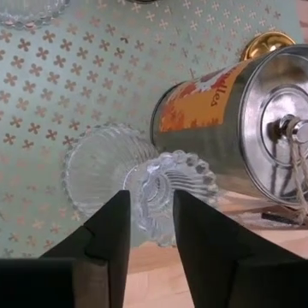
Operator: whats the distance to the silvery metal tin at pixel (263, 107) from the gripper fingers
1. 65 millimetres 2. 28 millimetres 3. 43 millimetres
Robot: 1. 65 millimetres
